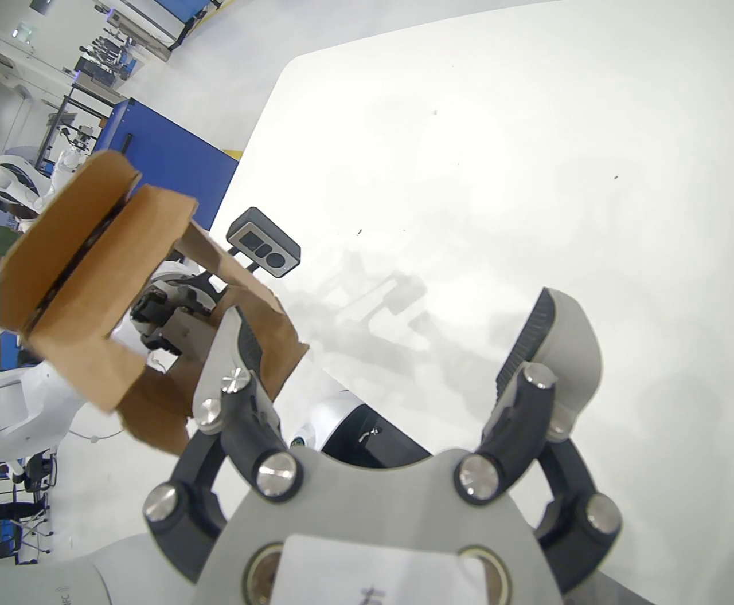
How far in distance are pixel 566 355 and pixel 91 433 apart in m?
4.168

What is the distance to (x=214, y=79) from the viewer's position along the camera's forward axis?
10.153 feet

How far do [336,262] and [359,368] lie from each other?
6.51 inches

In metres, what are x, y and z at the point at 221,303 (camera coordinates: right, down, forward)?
(-0.107, 0.010, 0.186)

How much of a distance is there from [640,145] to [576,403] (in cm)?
32.7

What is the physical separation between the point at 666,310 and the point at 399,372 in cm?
25.4

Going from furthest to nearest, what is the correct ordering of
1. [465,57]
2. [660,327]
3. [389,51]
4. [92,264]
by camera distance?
[389,51], [465,57], [660,327], [92,264]

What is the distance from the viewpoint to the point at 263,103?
223.0 centimetres

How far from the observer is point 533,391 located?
0.069 m

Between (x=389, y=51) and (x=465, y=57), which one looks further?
(x=389, y=51)

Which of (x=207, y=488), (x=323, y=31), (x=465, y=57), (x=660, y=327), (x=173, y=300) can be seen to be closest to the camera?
(x=207, y=488)

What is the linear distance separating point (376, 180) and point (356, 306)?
0.655 feet

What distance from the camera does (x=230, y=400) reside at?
8.1 centimetres

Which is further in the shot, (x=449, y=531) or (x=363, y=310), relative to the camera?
(x=363, y=310)

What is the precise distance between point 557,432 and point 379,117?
0.512 metres

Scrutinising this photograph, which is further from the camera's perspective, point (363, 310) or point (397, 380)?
point (363, 310)

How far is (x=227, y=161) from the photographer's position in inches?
53.72

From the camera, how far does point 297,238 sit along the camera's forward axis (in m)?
0.496

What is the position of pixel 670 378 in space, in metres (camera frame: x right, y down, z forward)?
(0.235, 0.074, 0.212)

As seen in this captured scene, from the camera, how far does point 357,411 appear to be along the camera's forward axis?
751 mm

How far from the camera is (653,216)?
0.244 metres

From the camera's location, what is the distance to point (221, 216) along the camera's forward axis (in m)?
0.671

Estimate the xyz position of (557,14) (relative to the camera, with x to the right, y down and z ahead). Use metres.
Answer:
(0.236, -0.360, 0.339)
